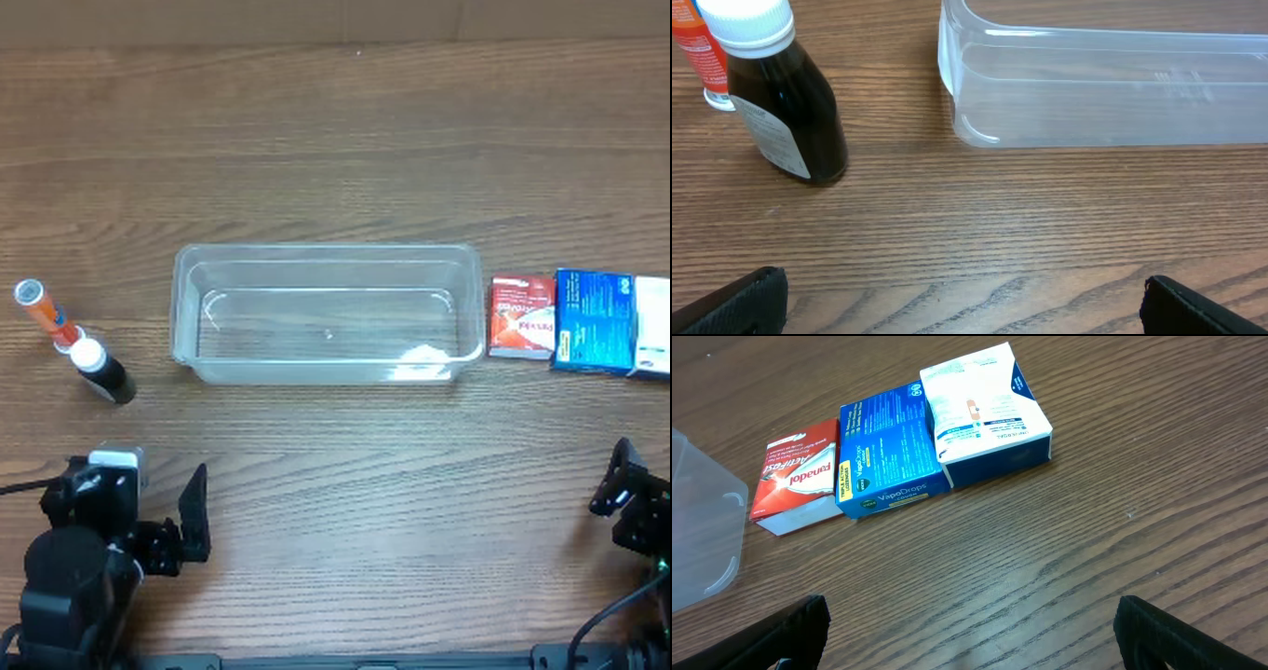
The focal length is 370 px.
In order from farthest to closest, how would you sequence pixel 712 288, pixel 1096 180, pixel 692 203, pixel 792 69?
1. pixel 1096 180
2. pixel 692 203
3. pixel 712 288
4. pixel 792 69

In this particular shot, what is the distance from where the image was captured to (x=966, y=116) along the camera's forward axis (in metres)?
0.22

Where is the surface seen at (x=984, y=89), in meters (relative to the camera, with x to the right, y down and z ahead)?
(0.008, -0.042, 0.201)

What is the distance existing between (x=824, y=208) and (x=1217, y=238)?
231 mm

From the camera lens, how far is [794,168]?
0.642ft

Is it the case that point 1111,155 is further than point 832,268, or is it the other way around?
point 1111,155

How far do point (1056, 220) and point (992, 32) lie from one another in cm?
11.3

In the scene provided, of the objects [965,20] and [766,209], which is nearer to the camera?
[965,20]

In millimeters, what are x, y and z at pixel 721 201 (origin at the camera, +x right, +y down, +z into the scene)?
(-136, 19, 200)

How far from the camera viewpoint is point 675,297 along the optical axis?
0.17 metres

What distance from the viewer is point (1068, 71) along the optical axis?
196mm

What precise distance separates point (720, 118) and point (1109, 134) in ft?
0.82

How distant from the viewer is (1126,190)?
23.7cm

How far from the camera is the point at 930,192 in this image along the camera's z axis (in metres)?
0.22

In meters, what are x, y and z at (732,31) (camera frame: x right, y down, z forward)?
(-0.084, -0.048, 0.128)

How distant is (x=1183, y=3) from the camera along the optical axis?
0.37m

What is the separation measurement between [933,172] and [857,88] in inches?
3.37

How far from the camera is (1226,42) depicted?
18.9 cm

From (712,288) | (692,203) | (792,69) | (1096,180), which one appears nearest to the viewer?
(792,69)

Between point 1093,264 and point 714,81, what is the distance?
244 millimetres

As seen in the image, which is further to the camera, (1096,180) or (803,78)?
(1096,180)

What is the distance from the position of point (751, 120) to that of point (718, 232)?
0.220 feet

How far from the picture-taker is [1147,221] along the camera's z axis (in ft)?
0.75
